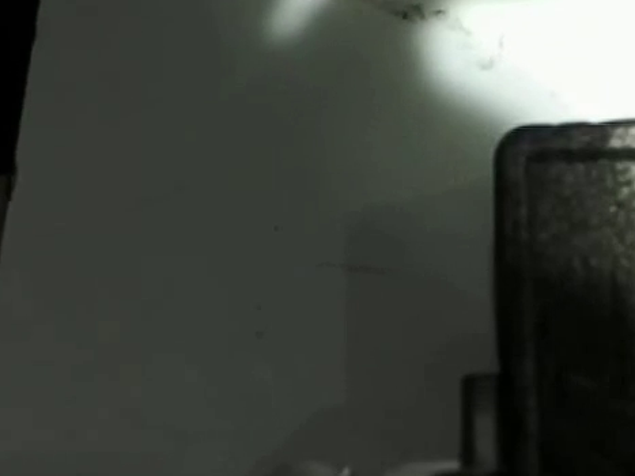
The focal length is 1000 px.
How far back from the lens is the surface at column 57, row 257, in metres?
0.251
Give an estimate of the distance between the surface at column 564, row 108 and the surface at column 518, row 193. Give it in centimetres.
5.5
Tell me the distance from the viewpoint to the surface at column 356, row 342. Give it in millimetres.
216
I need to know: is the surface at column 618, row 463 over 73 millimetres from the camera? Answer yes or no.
yes
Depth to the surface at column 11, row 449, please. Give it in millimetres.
245
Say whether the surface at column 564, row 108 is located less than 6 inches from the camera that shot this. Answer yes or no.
no
